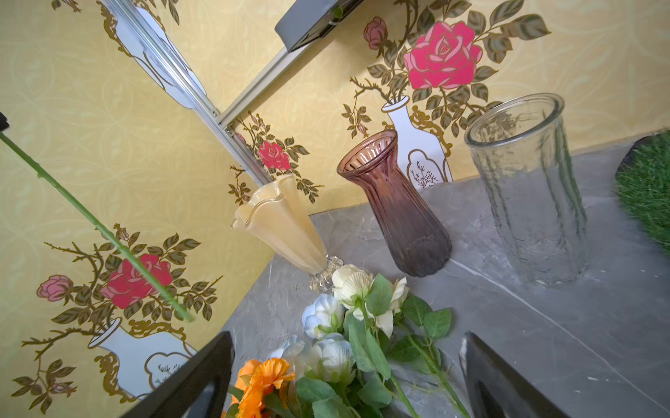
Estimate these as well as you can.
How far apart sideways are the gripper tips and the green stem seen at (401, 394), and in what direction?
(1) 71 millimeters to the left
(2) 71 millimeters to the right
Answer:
(2) 71 millimeters to the right
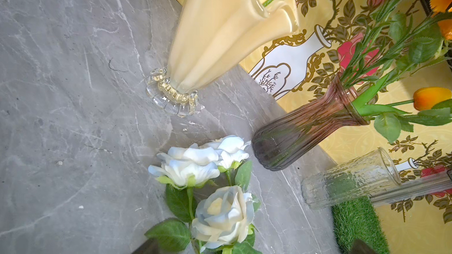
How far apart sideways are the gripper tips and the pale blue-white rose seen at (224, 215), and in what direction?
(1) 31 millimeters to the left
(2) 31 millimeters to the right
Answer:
(1) 31 millimeters to the left
